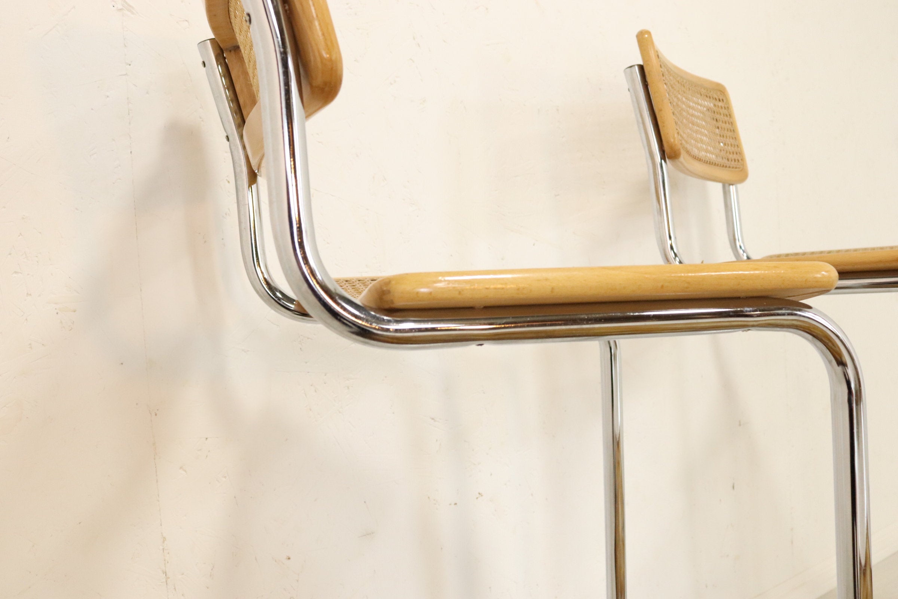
Query: Checking: how far is the curved chrome tube near 243,185 from the backrest support tube near 654,161 (meters)?
Result: 0.60 metres
Query: How far would I have to move to get from the polished wood edge near 596,283 to the wooden backrest frame near 693,119 in a straight line (meters)?
Result: 0.81 metres
Query: depth of the curved chrome tube near 243,185
In meters, please.
Result: 1.00 metres
Query: what depth is the polished wood edge near 596,283 at
In meters, please.
Result: 0.68 metres
Query: The surface at 375,110 to the surface at 546,60, how far (meters)?
Result: 0.33 metres
Query: How far is the surface at 670,317 away from the surface at 601,238 (meters)?
Result: 0.83 metres
Query: How far into the scene is the backrest support tube near 654,161, counting from the camera (meters)?
Result: 1.32 metres
Query: Judging by depth only, is the wooden backrest frame near 693,119 nearer to the viewer than the surface at 670,317? Yes or no?
Result: no
